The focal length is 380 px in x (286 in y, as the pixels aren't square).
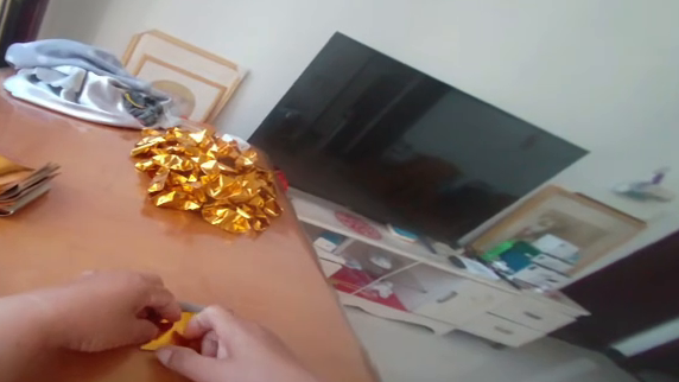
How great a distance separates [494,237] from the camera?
8.218ft

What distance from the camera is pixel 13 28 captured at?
991 mm

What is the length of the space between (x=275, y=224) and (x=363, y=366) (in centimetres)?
34.3

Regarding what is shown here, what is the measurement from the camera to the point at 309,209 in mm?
1795

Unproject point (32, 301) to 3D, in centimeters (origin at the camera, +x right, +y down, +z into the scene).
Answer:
(-19.3, 9.8, 19.3)

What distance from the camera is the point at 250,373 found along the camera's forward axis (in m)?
0.271

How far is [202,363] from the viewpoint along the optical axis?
272 millimetres

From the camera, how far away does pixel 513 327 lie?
103.19 inches

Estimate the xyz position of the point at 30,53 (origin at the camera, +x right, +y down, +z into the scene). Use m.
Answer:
(-0.702, -0.446, 0.712)

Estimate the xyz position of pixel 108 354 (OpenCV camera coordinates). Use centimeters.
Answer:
(-18.8, 18.8, 27.4)

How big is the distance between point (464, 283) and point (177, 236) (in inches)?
80.51

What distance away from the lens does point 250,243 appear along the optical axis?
607 millimetres

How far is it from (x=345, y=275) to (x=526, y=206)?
40.20 inches

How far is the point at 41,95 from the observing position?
0.674m

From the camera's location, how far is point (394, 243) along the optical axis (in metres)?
1.906
